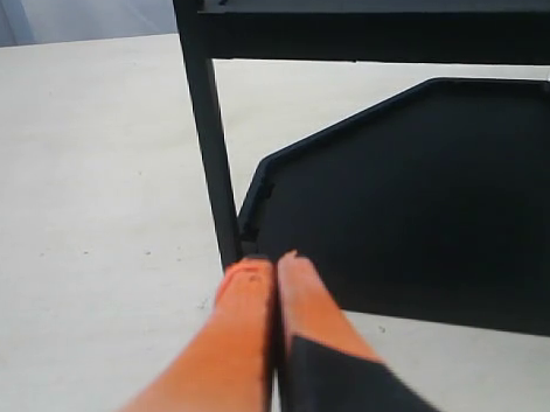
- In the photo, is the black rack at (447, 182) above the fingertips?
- Yes.
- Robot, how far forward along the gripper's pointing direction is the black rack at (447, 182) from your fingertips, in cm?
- The black rack at (447, 182): 27.9 cm.
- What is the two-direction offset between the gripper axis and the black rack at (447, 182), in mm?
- Move 127 mm right and 101 mm down.
